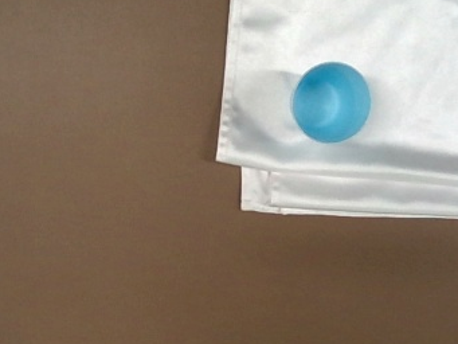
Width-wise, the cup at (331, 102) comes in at 3 in.
